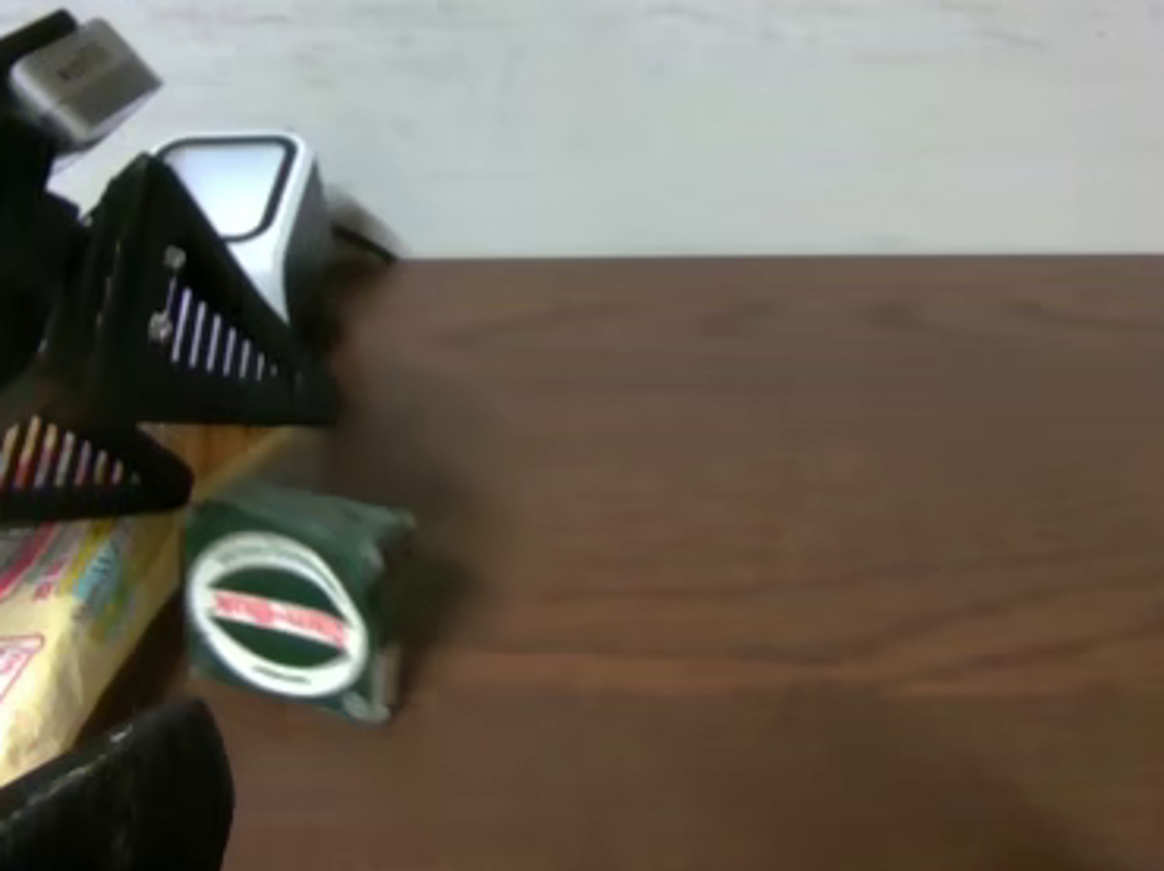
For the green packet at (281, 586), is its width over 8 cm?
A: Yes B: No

B: No

